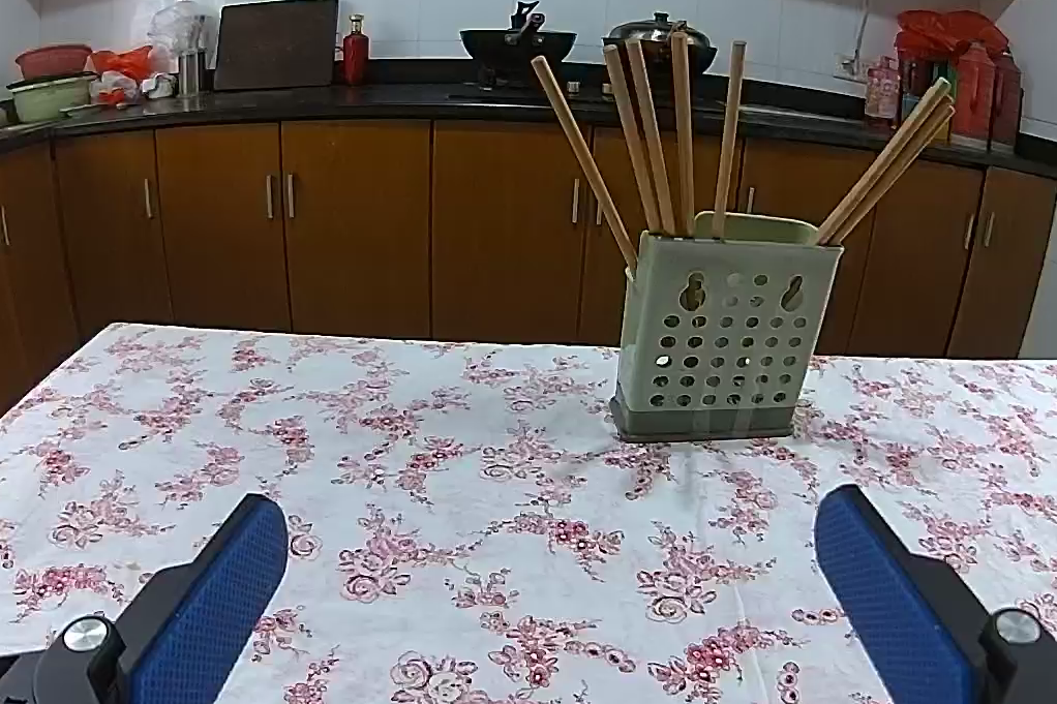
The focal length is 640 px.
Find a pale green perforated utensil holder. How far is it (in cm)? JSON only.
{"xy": [723, 319], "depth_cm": 39.6}
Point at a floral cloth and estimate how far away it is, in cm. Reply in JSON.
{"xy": [551, 702], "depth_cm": 22.9}
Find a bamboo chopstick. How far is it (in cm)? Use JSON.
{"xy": [614, 63], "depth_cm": 29.1}
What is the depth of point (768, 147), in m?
1.513
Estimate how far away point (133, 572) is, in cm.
25.8
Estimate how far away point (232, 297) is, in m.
1.575
